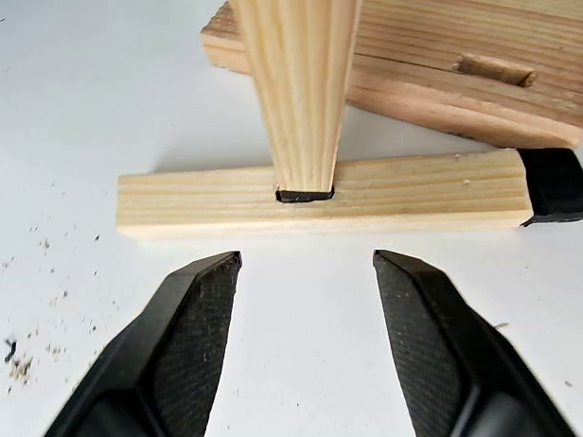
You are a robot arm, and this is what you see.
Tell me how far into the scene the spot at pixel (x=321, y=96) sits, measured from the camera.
9.1 cm

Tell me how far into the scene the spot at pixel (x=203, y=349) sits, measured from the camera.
6.9 cm

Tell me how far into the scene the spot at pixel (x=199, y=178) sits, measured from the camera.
16.5 cm

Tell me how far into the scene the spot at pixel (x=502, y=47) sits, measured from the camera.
16.5 cm

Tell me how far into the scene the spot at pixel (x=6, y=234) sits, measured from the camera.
19.6 cm

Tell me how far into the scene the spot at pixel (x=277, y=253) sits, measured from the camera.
15.9 cm

